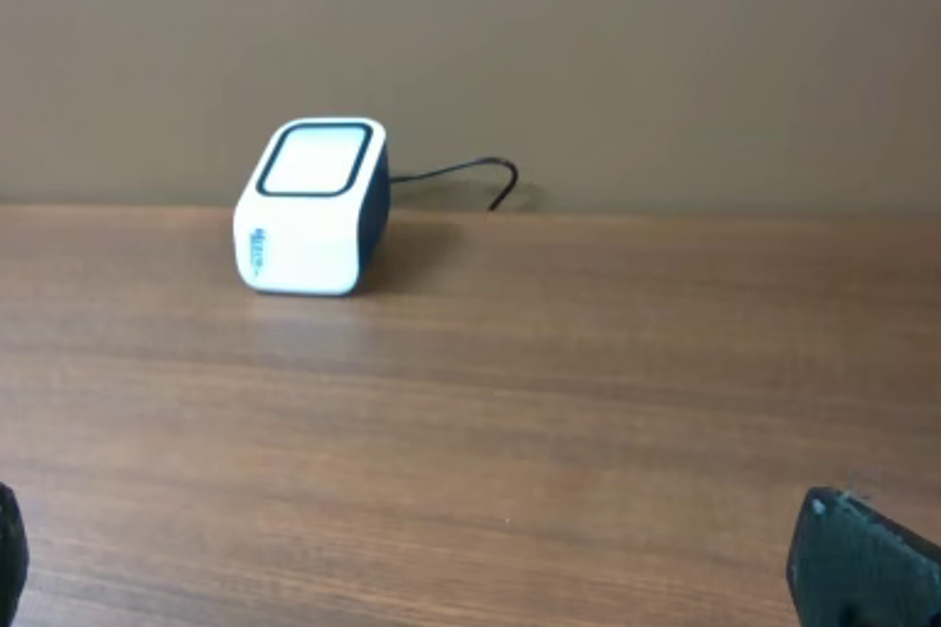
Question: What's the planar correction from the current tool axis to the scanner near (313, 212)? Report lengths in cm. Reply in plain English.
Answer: It's 6.4 centimetres left and 13.5 centimetres down.

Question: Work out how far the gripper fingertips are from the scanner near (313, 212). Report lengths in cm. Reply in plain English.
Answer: 43.5 centimetres.

